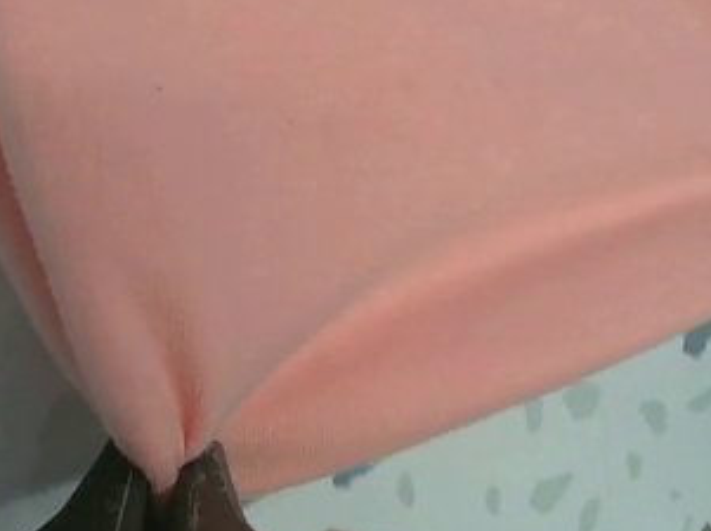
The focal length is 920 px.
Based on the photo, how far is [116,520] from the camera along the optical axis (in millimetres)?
99

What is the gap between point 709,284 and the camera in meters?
0.247

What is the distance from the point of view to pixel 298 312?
174mm

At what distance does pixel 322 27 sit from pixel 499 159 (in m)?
0.051

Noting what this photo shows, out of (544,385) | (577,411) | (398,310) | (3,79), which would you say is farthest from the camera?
(577,411)

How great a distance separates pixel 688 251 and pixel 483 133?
70mm

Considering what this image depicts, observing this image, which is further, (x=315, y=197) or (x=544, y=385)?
(x=544, y=385)

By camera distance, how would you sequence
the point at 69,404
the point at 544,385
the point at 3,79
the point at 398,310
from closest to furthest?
the point at 3,79 < the point at 69,404 < the point at 398,310 < the point at 544,385

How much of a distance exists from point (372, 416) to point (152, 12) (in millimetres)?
88

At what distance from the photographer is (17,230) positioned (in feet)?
0.471

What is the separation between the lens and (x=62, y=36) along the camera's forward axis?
14.7 centimetres

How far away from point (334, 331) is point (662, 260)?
9.7cm

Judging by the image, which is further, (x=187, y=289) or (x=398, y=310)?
(x=398, y=310)

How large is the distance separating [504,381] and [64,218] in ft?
0.354

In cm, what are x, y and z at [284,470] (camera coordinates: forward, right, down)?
(17.5, -1.4, 3.9)

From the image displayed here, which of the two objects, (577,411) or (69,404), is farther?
(577,411)

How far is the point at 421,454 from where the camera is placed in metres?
0.222

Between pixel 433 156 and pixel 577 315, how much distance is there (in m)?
0.055

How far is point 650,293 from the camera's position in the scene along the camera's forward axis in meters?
0.235

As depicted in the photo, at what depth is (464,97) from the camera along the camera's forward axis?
7.93 inches

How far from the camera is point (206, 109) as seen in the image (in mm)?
166

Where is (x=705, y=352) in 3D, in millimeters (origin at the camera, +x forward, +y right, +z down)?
(298, 105, 27)

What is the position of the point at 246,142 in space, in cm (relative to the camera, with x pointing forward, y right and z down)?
(17.1, -2.0, -2.3)
